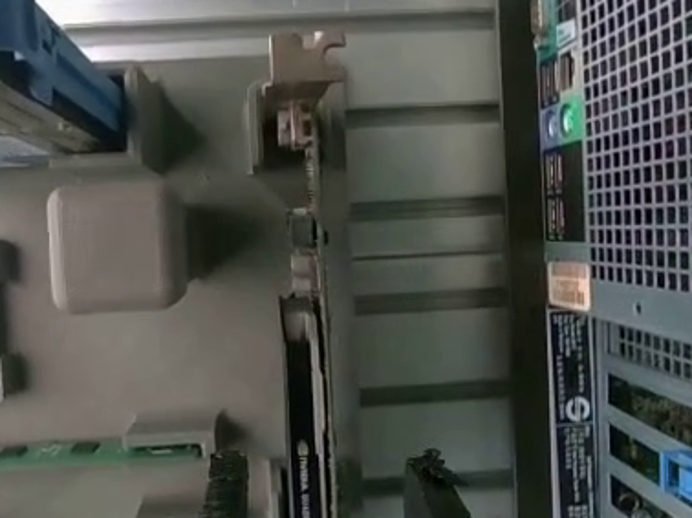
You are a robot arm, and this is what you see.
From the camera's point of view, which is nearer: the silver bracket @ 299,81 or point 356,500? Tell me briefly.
Should be the silver bracket @ 299,81.

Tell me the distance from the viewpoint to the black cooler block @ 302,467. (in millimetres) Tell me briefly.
229 mm or so.

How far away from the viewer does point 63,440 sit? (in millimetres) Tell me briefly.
I'd say 293 mm.

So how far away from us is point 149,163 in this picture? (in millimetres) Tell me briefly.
The camera is 269 mm from point 149,163.

